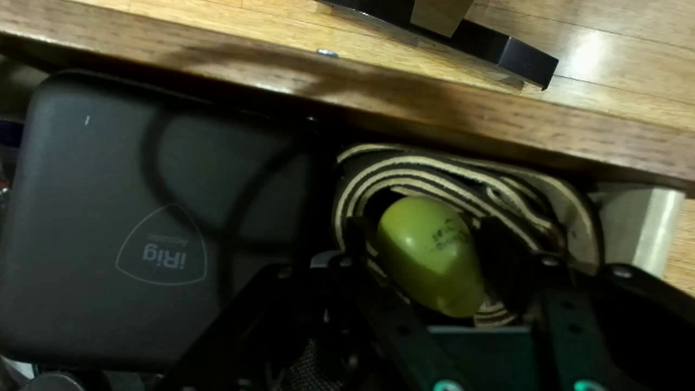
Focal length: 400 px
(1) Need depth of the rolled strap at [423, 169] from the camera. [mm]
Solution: The camera is 177 millimeters from the rolled strap at [423, 169].
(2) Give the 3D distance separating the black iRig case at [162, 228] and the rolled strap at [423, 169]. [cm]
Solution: Around 11.1 centimeters.
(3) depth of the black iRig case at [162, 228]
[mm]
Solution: 156 millimeters, roughly.
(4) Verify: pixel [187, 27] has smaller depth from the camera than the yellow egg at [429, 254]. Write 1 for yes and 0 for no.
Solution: 1
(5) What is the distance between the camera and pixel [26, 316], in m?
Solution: The depth is 0.149 meters.
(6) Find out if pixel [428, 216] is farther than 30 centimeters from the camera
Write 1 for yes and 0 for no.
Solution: 0
